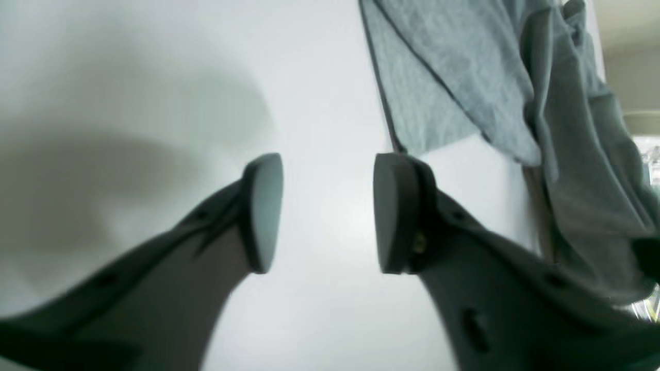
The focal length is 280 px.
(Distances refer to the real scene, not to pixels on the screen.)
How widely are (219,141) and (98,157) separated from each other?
0.047m

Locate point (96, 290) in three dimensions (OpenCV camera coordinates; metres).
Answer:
(-0.044, 0.019, 0.051)

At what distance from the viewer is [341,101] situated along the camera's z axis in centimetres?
17.2

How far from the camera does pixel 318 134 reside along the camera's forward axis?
16.4 cm

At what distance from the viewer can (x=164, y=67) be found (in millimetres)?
121

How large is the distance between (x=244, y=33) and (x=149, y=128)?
6.4cm

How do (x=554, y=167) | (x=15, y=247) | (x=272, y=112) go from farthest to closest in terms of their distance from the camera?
(x=554, y=167)
(x=272, y=112)
(x=15, y=247)

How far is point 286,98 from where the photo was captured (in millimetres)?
153

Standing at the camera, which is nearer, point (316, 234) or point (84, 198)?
point (84, 198)

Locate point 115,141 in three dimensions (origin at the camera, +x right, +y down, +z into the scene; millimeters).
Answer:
(-90, -19, 113)

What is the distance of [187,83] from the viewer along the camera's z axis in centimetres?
12.6

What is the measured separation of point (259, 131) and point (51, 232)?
9.2cm

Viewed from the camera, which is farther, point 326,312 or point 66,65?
point 326,312

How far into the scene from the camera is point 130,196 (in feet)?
0.381

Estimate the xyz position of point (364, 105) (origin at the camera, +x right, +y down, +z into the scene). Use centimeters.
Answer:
(1.9, -5.4, 18.1)

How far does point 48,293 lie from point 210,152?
8.1 cm

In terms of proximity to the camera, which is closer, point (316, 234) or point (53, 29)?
point (53, 29)

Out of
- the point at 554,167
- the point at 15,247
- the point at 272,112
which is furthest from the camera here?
the point at 554,167

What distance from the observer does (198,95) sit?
0.129 meters

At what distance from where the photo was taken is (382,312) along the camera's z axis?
0.627 ft

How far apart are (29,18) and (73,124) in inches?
1.55

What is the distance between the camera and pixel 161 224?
0.402 feet
